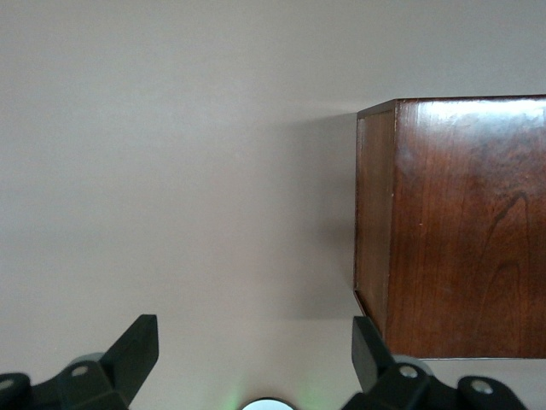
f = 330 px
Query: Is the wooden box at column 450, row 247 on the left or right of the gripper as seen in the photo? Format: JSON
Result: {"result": "right"}
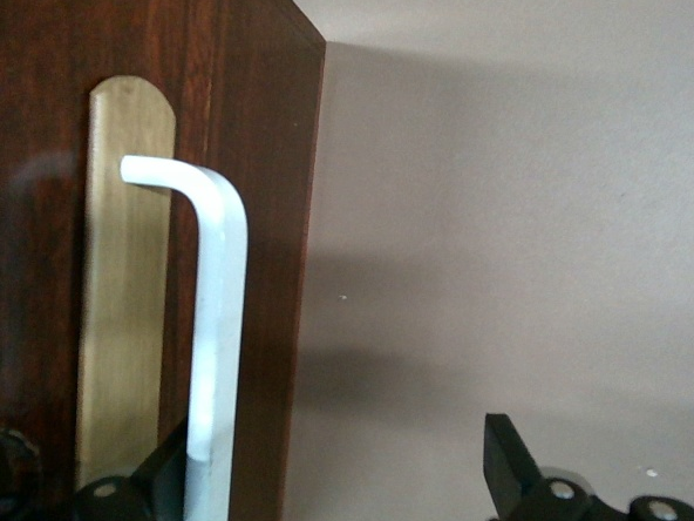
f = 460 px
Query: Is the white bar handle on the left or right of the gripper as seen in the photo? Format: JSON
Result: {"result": "left"}
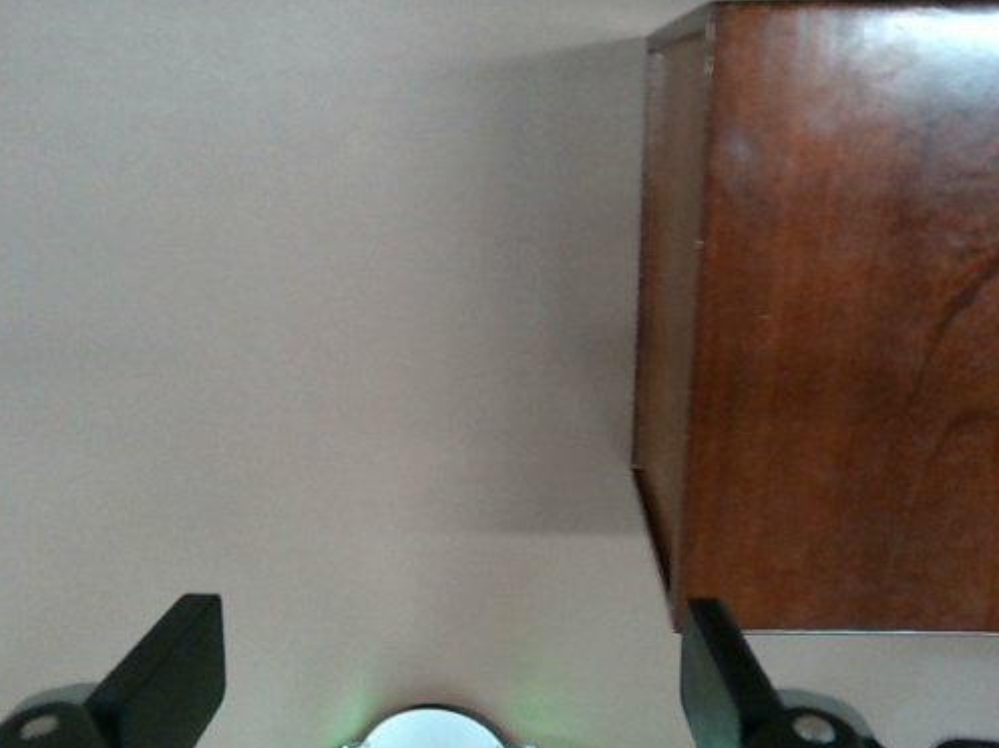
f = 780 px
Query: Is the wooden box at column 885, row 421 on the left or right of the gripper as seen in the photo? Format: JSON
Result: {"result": "right"}
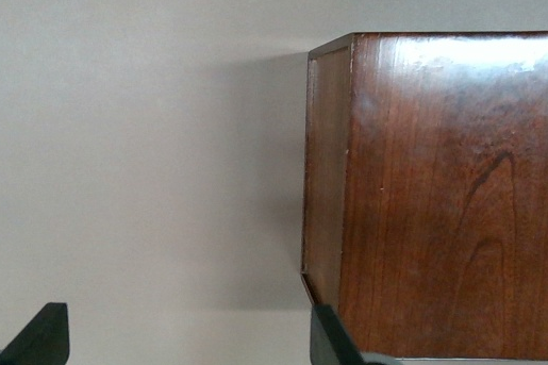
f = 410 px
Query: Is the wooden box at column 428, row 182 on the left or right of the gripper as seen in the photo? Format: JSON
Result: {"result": "right"}
